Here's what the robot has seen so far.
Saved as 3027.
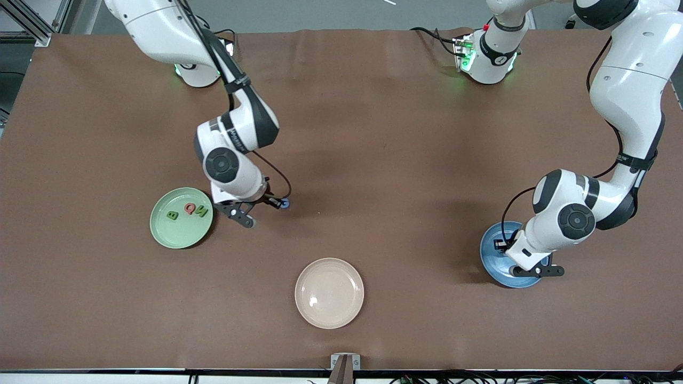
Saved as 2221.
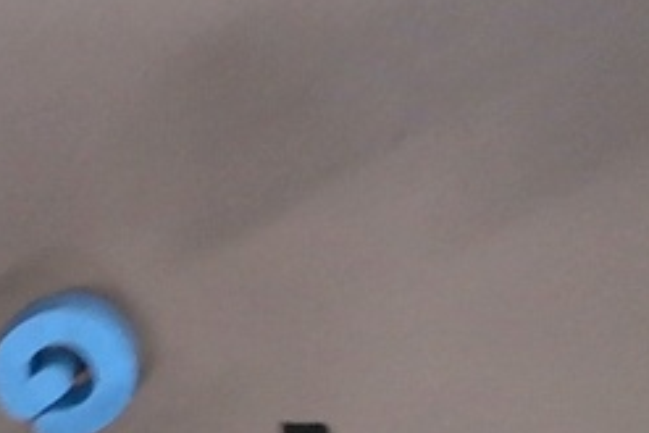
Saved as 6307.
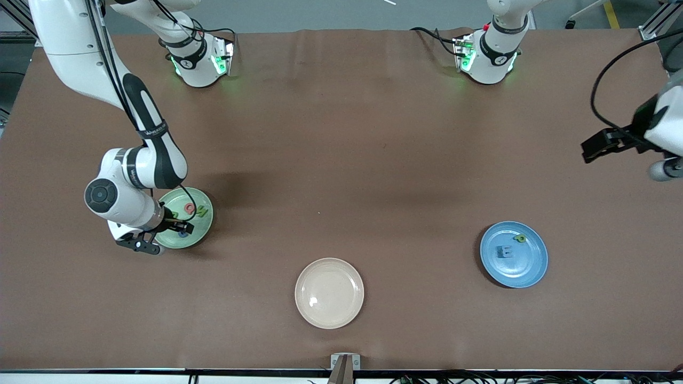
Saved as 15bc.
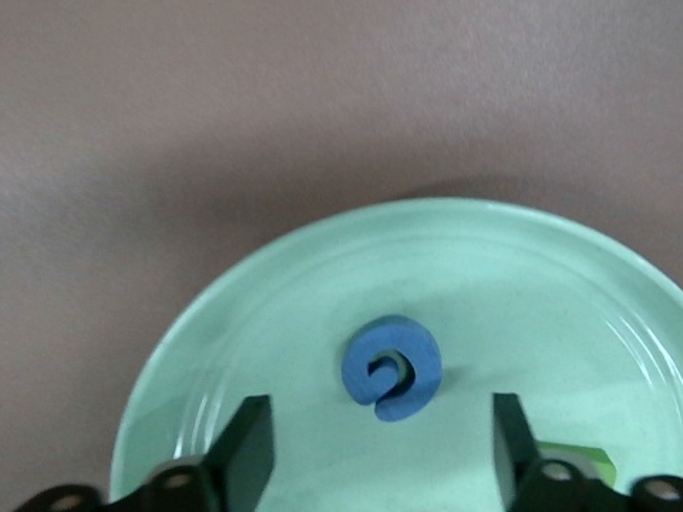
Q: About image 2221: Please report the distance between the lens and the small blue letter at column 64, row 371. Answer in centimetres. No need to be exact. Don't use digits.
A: twenty-two centimetres
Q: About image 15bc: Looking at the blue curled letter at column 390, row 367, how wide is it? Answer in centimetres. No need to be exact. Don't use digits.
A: three centimetres
